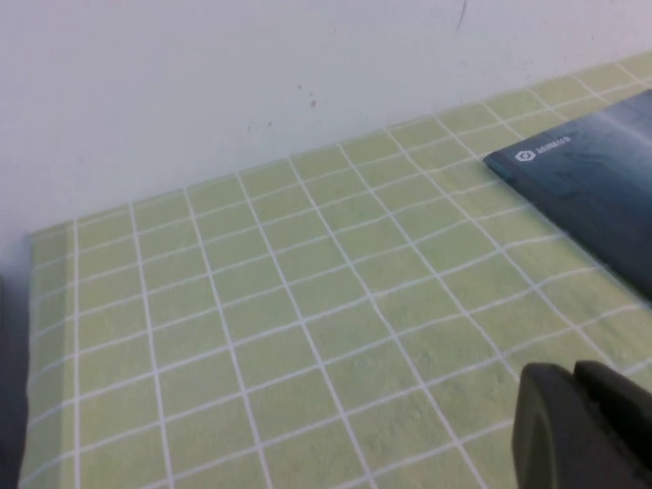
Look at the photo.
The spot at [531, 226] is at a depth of 0.47m.
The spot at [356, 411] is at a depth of 0.35m.
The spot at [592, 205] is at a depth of 0.47m.
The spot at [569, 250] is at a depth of 0.44m.
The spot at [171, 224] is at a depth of 0.53m.
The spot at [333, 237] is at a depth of 0.49m.
